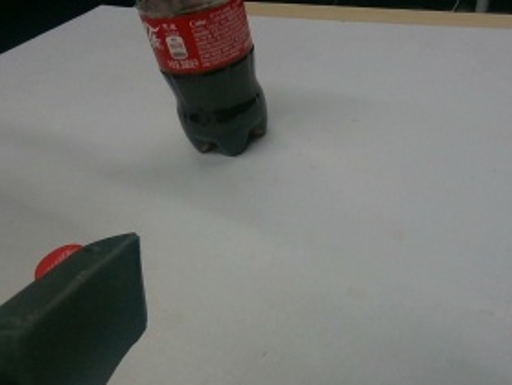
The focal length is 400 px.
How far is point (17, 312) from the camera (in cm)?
5.9
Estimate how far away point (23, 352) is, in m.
0.06
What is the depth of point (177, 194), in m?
0.26
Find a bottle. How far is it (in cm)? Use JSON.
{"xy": [197, 34], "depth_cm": 22.1}
